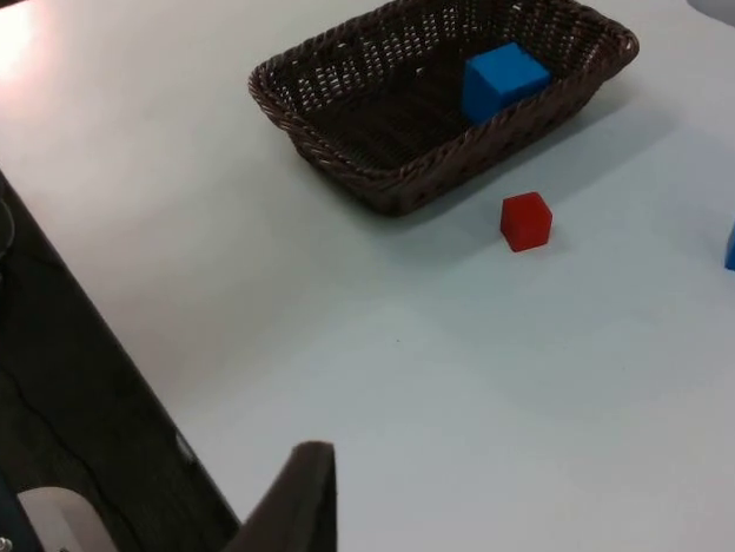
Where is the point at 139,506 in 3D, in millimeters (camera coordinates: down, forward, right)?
(389, 1209, -384)

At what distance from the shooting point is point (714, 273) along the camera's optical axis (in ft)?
1.696

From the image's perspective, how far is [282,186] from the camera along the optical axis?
0.599 m

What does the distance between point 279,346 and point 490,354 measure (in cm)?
14.2

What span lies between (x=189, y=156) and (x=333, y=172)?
0.171 m

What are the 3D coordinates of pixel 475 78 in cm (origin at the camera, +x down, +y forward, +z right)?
(-16.0, 59.2, 8.8)

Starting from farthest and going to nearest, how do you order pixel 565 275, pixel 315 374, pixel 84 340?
1. pixel 84 340
2. pixel 565 275
3. pixel 315 374

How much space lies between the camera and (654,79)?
683 mm

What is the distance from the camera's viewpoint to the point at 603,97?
0.667 meters

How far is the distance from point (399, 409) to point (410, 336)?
0.191ft

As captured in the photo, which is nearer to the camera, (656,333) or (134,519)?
(656,333)

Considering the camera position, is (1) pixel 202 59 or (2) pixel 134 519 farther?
(2) pixel 134 519

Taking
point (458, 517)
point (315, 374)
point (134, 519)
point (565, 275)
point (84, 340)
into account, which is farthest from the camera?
point (84, 340)

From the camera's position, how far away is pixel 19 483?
1.246 meters

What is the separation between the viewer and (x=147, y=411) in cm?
133.6

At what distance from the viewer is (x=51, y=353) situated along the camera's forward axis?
1436mm

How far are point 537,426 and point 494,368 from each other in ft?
0.159

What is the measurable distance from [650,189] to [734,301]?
0.121m

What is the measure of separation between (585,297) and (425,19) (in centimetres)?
31.6

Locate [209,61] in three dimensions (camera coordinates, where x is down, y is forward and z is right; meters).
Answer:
(-0.215, 0.733, -0.159)

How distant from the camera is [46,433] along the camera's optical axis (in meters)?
1.312

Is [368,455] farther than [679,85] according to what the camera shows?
No

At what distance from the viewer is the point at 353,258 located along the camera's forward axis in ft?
1.772
